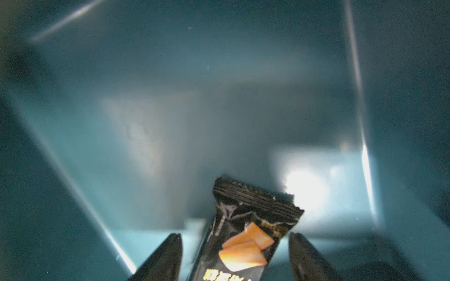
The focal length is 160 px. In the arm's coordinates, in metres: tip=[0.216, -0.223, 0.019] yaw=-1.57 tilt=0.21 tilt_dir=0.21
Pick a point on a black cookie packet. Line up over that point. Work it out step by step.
Black cookie packet: at (255, 218)
Going straight down, the gripper lands at: (229, 233)
Offset right in the picture ≈ 0.016 m
Offset up in the picture ≈ 0.009 m
Picture right, in the arm's axes = (cos(yaw), sin(yaw)) = (cos(-1.57), sin(-1.57)) = (0.001, -1.000)
Picture up, in the arm's axes = (-sin(yaw), cos(yaw)) = (1.000, 0.001)
Move = offset right · picture right + offset up · picture up = 0.016 · (0.001, -1.000) + 0.009 · (1.000, 0.001) = (0.009, -0.016) m
Target = tip + move = (0.216, -0.223) + (0.009, -0.016) = (0.225, -0.239) m
Length of the move = √(0.009² + (-0.016)²) = 0.018 m
Lined up to begin with (within 0.02 m)? 0.018 < 0.02, so yes
